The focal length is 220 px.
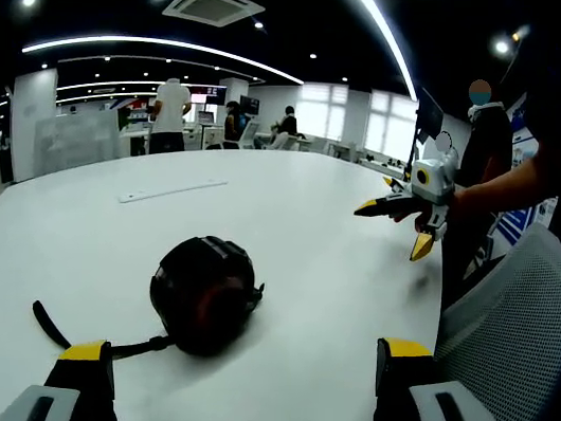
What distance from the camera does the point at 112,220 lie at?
0.989 ft

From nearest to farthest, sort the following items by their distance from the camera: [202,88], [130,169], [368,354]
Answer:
[368,354]
[130,169]
[202,88]

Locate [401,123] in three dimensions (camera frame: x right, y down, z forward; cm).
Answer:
(290.6, -212.2, 451.1)

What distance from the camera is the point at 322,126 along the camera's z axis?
584.5 cm

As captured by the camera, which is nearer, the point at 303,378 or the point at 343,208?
the point at 303,378

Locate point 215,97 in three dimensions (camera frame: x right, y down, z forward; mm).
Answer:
(-1771, -3297, 5711)

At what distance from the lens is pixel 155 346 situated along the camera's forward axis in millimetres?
129

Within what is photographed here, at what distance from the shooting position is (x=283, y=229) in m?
0.369

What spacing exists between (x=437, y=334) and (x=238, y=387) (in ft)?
0.738

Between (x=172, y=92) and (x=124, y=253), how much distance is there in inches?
81.08

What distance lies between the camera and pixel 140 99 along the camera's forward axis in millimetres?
4746

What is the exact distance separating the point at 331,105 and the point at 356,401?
6.351 m

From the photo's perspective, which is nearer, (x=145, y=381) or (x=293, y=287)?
(x=145, y=381)

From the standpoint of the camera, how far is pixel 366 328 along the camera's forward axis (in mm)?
192

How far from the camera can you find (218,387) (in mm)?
117

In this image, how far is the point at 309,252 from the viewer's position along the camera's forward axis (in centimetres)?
31.4

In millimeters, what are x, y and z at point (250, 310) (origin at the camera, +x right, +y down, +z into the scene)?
(-26, 88, 184)

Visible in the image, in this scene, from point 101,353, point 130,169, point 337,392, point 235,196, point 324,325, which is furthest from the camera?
point 130,169

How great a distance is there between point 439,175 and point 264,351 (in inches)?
13.53

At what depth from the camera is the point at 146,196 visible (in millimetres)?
414

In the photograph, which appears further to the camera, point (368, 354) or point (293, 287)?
point (293, 287)

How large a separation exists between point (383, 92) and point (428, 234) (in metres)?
5.731

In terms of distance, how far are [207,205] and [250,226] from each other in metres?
0.108
